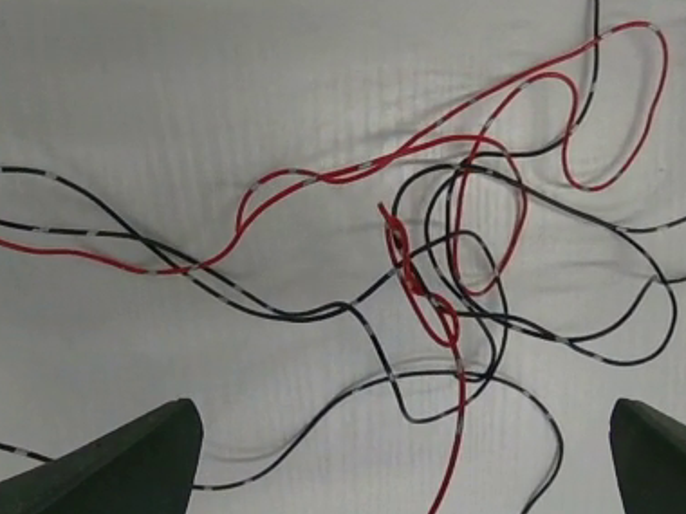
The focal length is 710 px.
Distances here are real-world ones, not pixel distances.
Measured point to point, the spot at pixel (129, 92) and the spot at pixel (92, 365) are 8.0 cm apart.
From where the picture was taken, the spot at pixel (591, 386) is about 23.9 cm away.
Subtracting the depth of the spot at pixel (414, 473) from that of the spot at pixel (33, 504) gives -14.5 cm.
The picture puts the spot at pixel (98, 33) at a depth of 20.6 cm.
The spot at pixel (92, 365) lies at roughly 21.9 cm from the camera.
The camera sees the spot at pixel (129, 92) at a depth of 20.9 cm.
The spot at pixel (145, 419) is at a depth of 13.2 cm.
